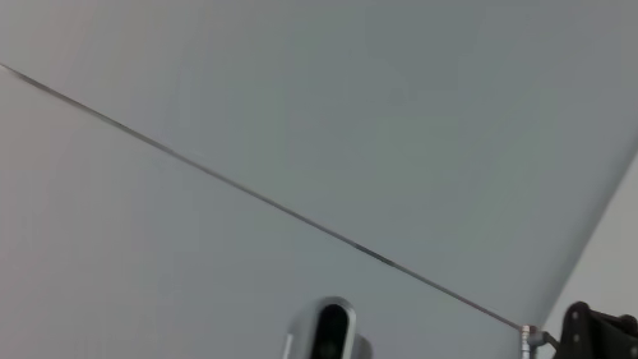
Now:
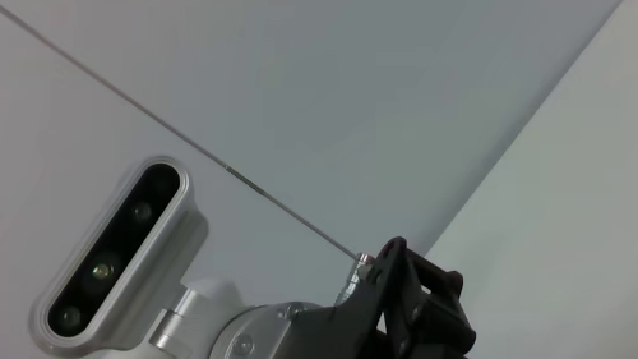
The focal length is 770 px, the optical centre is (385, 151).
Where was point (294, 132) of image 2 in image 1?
[411, 202]
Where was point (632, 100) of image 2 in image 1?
out of view
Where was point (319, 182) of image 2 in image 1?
[443, 246]
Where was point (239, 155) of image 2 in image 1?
[365, 232]
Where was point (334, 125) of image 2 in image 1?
[448, 190]
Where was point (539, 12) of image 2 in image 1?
[627, 49]
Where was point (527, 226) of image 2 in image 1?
out of view
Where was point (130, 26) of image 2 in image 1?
[253, 132]
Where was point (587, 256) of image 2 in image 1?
out of view
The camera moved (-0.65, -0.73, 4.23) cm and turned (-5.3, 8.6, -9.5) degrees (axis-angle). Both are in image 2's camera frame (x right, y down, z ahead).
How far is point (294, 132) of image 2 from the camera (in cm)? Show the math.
In image 1: (411, 202)
Lens distortion: small
Corrected for the turn = (411, 202) rotated by (5.3, -8.6, 9.5) degrees = (293, 125)
Disparity in y = 125 - 132 = -7 px, too small to triangulate
Estimated depth ≈ 74.3 cm
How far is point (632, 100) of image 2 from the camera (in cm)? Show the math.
In image 1: out of view, so can't triangulate
Estimated depth ≈ 65.5 cm
